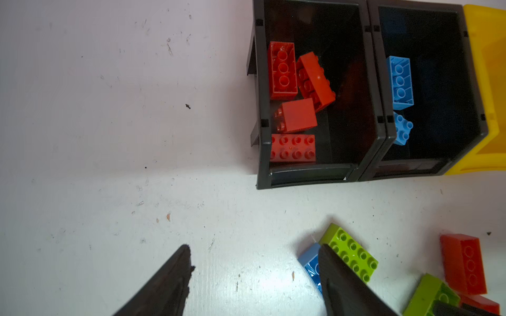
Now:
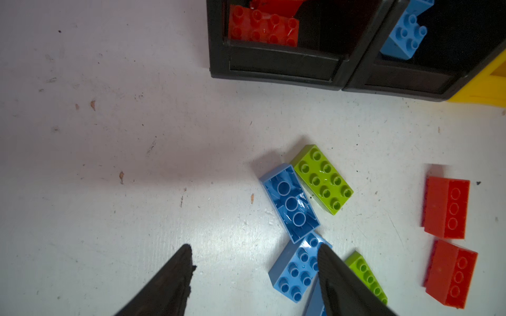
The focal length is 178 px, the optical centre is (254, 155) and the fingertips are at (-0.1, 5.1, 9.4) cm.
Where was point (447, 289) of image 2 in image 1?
out of view
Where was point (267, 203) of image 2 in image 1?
[306, 279]
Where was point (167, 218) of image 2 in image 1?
[227, 302]
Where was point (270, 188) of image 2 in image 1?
[307, 266]
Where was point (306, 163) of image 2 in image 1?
[336, 244]
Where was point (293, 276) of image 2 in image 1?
out of view
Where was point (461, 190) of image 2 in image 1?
[473, 247]
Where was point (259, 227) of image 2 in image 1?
[302, 301]
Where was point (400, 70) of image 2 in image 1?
[398, 164]
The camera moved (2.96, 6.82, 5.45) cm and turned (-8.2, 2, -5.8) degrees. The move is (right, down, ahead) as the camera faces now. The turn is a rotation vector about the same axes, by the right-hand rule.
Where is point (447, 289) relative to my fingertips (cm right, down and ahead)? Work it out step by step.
Same point in image 1: out of view, so can't triangulate
Depth ≈ 20.0 cm
Right of the camera ≈ 21.8 cm
Down from the camera ≈ 14.2 cm
Offset = (right, down, depth) − fingertips = (21.8, 14.2, 20.0) − (-0.1, 5.1, 9.4) = (21.9, 9.1, 10.6) cm
Would the fingertips close on that exact spot? no
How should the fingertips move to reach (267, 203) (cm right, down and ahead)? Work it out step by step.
Same point in image 1: (306, 279)
Lens distortion: small, but non-square pixels can throw off triangulation
Depth ≈ 18.6 cm
Right of the camera ≈ 1.4 cm
Down from the camera ≈ 4.7 cm
Offset = (right, down, depth) − fingertips = (1.4, 4.7, 18.6) − (-0.1, 5.1, 9.4) = (1.5, -0.4, 9.2) cm
Would the fingertips close on that exact spot? no
